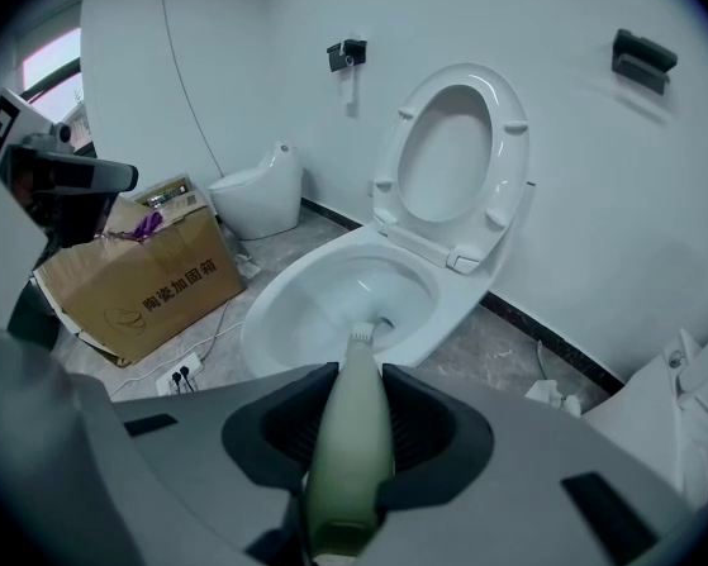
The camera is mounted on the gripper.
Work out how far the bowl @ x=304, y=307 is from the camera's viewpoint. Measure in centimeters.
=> 44.0 centimeters
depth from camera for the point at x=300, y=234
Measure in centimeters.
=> 133.6 centimeters
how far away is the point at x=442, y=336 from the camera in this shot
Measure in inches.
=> 11.8 inches
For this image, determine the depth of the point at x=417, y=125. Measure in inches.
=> 13.9 inches
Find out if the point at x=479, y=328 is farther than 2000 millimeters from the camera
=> no
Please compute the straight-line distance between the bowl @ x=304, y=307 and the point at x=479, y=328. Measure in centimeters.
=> 71.9 centimeters
